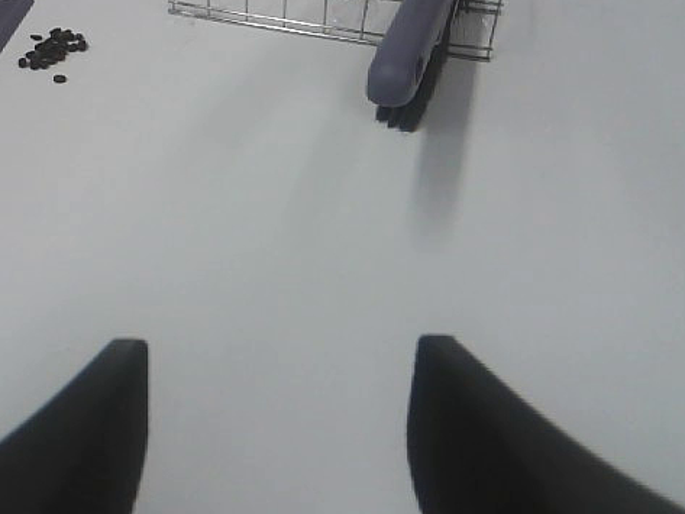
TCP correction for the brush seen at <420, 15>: 9.7 centimeters right and 1.8 centimeters up.
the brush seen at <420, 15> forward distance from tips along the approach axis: 36.3 centimeters.
